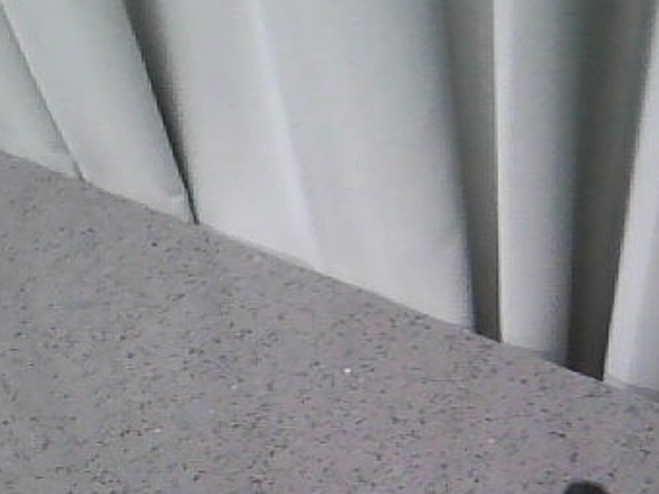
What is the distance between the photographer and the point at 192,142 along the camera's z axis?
1.882 feet

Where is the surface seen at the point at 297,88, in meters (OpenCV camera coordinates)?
(-0.015, -0.076, 0.468)

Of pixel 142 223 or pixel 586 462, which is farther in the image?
pixel 142 223

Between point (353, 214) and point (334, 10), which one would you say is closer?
point (334, 10)

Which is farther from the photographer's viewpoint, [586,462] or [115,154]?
[115,154]

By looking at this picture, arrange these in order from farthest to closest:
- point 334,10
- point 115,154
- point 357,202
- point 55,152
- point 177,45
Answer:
point 55,152, point 115,154, point 177,45, point 357,202, point 334,10

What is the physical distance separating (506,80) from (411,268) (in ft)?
0.436

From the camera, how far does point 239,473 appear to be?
0.443m

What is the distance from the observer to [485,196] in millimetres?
470

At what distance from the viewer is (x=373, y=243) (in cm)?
50.6

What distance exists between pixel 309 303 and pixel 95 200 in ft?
0.587

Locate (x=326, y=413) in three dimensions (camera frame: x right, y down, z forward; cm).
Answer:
(-0.2, 8.2, 46.5)

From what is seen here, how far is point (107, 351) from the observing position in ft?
1.701

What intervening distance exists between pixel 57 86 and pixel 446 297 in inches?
10.25

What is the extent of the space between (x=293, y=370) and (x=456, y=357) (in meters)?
0.084

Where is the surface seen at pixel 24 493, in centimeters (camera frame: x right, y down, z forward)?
(-13.8, 11.2, 44.7)

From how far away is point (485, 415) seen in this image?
45.4 cm

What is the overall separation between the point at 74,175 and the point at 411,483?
0.340 meters

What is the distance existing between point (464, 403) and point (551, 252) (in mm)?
86

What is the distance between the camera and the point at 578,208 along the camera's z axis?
0.452m

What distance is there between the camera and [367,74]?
1.432 feet

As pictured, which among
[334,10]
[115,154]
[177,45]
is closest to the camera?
[334,10]

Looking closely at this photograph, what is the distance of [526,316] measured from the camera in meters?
0.484
